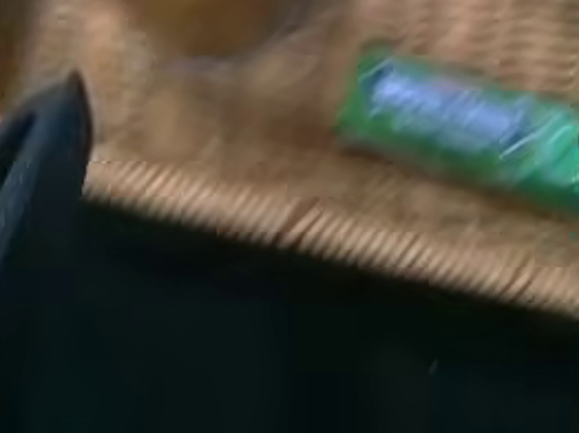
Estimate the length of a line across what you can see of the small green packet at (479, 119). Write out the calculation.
Physical size ≈ 3.1 cm
Opposite edges: (461, 181), (491, 81)
Size in the image = √((491 − 461)² + (181 − 81)²) = 104 px
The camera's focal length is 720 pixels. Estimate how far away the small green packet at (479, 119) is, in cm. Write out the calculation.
Distance = focal length × physical size ÷ size in the image = 720 × 3.1 ÷ 104 = 21.5 cm
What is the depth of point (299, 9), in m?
0.242
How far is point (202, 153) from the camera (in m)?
0.236
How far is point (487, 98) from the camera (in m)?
0.216
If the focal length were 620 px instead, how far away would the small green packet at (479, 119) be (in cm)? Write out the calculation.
Distance = focal length × physical size ÷ size in the image = 620 × 3.1 ÷ 104 = 18.5 cm
